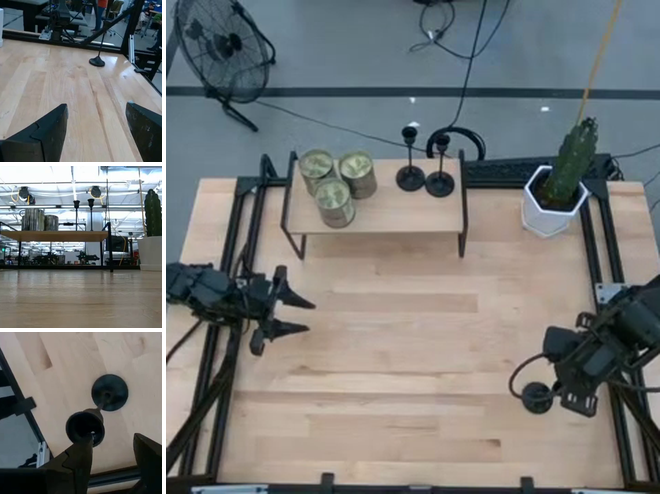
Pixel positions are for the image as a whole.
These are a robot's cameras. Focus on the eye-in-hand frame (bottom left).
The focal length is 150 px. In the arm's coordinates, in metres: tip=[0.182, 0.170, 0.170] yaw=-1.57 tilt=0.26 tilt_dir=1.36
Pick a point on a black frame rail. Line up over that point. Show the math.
Black frame rail: pixel (33, 426)
Going straight down, the gripper lands at: (128, 397)
Offset right in the picture ≈ -0.211 m
Offset up in the picture ≈ -0.080 m
Picture right, in the arm's axes = (cos(yaw), sin(yaw)) = (cos(-1.57), sin(-1.57)) = (0.001, -1.000)
Picture up, in the arm's axes = (-sin(yaw), cos(yaw)) = (1.000, 0.001)
Move = offset right × picture right + offset up × picture up = -0.211 × (0.001, -1.000) + (-0.080) × (1.000, 0.001) = (-0.080, 0.211) m
Target = tip + move = (0.182, 0.170) + (-0.080, 0.211) = (0.102, 0.381) m
Length of the move = √((-0.080)² + 0.211²) = 0.226 m
Lined up before moving (within 0.02 m)? 0.226 ≥ 0.02, so no
